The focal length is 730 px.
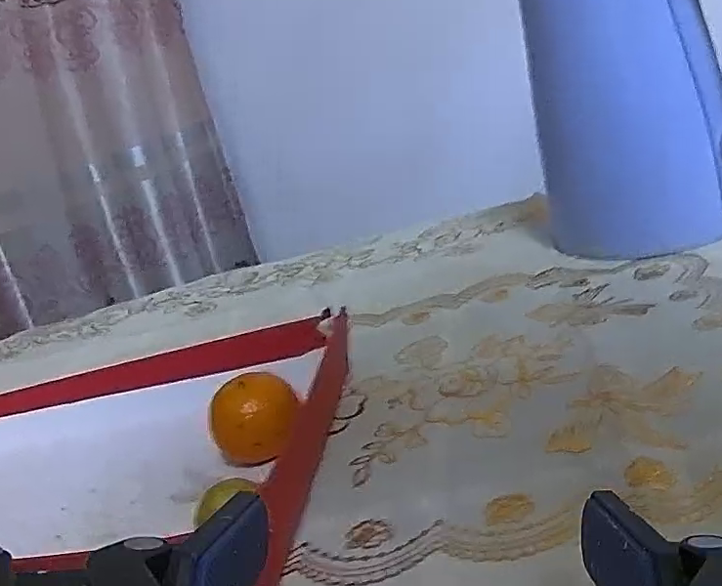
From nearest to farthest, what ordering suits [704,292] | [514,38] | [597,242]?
[704,292]
[597,242]
[514,38]

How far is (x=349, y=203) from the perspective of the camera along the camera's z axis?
4.457ft

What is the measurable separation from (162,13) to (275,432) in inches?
51.18

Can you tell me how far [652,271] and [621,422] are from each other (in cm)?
18.7

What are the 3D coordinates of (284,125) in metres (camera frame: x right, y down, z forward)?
(-0.148, -0.319, 1.370)

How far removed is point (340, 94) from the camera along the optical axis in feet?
4.210

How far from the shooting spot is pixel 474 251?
58.4 centimetres

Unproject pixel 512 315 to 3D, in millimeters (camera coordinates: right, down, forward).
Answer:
(89, 13, 424)

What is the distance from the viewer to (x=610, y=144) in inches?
17.98

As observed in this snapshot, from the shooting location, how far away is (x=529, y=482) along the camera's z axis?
260 millimetres

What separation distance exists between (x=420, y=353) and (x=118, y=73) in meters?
1.154

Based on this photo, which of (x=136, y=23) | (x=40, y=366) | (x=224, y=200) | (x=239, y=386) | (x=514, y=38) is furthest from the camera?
(x=224, y=200)

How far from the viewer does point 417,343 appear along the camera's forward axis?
428 mm

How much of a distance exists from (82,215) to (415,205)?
0.607m

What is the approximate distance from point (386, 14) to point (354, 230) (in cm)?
41.1

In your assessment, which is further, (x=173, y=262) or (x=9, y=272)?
(x=173, y=262)

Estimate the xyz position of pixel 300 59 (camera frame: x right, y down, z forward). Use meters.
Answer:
(-0.116, -0.429, 1.297)

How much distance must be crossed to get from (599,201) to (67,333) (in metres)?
0.538

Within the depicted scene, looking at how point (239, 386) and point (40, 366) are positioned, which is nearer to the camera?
point (239, 386)

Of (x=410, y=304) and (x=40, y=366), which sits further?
(x=40, y=366)

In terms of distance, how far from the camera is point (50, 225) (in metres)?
1.197

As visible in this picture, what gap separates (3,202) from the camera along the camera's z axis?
1.120 m

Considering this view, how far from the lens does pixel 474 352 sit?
0.393 meters
